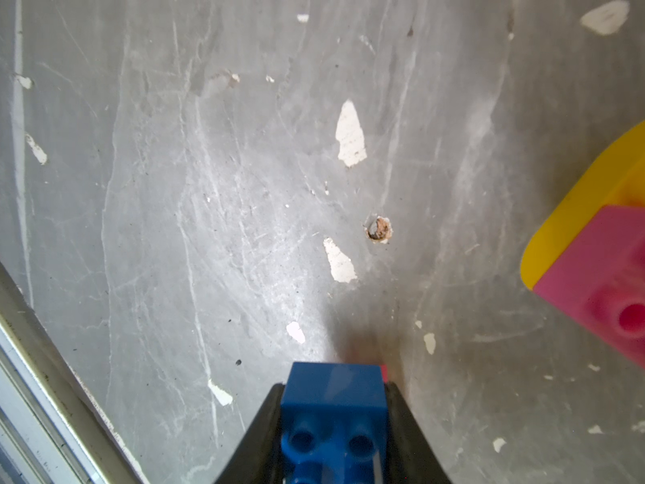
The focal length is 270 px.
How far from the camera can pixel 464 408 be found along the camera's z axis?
119 mm

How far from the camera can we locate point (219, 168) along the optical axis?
0.119 m

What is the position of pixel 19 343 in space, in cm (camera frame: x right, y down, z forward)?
(-17.3, 5.4, 16.0)

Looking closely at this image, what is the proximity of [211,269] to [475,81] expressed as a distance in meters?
0.129

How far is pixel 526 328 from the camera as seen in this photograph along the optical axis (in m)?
0.108

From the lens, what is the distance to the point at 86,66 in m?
0.122

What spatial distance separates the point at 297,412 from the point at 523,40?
133mm

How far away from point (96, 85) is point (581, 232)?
0.192 metres

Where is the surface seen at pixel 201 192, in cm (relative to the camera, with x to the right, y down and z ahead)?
(-5.4, -2.1, 12.3)

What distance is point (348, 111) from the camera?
0.105 meters

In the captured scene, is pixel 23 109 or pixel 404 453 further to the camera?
pixel 23 109

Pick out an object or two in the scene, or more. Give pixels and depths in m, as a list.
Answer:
- pink brick (637,293): 0.062 m
- yellow brick (604,180): 0.083 m
- blue lego brick (333,413): 0.074 m

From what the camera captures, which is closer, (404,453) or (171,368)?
(404,453)

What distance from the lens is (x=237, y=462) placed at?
0.064m

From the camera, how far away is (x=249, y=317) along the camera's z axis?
130mm

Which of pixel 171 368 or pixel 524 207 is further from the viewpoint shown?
pixel 171 368

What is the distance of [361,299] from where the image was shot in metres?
0.118

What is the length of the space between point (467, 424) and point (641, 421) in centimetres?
6.7
